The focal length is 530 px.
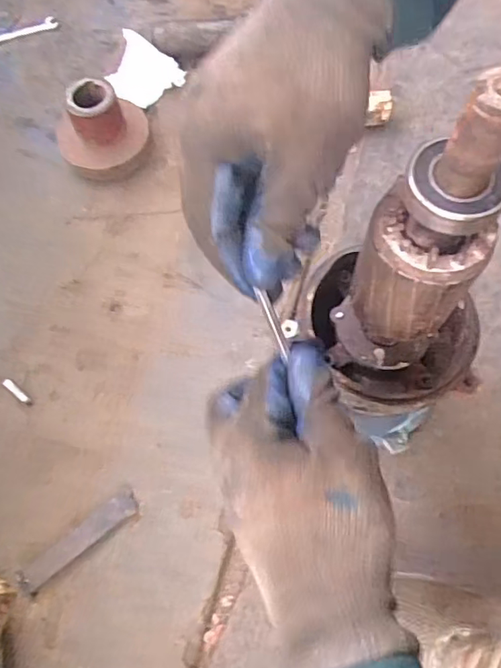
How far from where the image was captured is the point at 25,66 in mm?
759

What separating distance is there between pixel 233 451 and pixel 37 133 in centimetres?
61.8

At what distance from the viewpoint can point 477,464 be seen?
52.1 centimetres

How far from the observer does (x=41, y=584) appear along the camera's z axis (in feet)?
1.624

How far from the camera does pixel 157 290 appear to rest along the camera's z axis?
2.018 ft

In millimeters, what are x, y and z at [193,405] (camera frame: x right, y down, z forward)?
(-60, 76, 557)

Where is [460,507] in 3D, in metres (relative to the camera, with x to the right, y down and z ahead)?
(0.204, 0.168, 0.511)

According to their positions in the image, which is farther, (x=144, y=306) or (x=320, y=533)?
(x=144, y=306)

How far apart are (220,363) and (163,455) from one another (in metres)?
0.113

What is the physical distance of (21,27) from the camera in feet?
2.600

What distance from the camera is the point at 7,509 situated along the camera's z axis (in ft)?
1.741

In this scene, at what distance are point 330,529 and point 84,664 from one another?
376mm

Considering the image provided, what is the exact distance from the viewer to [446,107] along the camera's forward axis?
2.278 ft

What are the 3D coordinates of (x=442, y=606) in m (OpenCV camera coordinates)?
(0.154, 0.219, 0.424)

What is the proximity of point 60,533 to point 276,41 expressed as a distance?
47.1cm

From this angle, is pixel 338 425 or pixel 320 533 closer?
pixel 320 533

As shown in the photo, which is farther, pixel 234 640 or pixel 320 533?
pixel 234 640

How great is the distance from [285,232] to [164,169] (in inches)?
18.17

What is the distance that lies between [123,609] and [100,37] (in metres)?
0.755

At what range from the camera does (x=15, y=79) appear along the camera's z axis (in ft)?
2.463

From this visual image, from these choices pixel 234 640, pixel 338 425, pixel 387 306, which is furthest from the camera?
pixel 234 640

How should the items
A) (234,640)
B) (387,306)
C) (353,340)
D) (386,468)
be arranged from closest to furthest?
(387,306) → (353,340) → (234,640) → (386,468)

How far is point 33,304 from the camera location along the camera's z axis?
61.9cm
